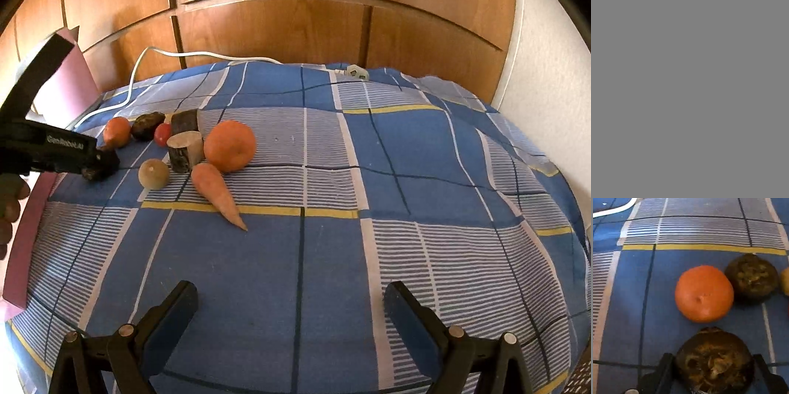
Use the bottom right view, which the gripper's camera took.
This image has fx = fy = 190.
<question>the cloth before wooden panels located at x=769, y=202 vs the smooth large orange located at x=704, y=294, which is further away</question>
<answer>The cloth before wooden panels.</answer>
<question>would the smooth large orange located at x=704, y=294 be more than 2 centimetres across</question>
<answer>Yes.</answer>
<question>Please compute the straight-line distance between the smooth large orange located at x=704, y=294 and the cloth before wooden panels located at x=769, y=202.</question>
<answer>Approximately 18.3 centimetres.</answer>
